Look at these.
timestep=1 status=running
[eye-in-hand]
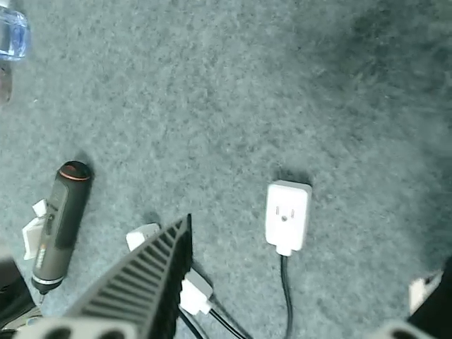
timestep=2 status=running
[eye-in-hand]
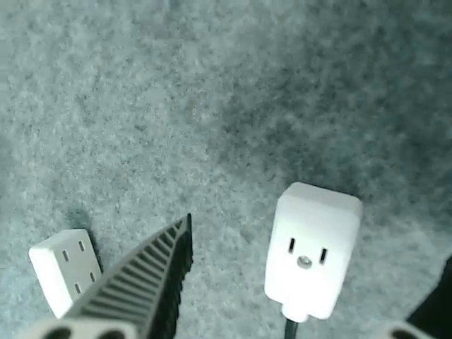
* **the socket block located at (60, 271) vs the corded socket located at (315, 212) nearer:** the corded socket
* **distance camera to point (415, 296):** 0.13 m
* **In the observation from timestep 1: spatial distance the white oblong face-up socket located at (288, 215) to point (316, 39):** 0.13 m
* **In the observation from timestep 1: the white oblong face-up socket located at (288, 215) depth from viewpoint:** 0.24 m
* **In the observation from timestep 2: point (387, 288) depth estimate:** 0.13 m
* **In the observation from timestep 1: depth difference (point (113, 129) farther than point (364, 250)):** 0.11 m
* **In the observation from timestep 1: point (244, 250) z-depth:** 0.29 m
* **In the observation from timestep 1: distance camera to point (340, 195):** 0.24 m
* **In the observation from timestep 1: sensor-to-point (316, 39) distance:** 0.24 m
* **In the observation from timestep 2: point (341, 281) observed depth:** 0.12 m
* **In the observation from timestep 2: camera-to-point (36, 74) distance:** 0.20 m
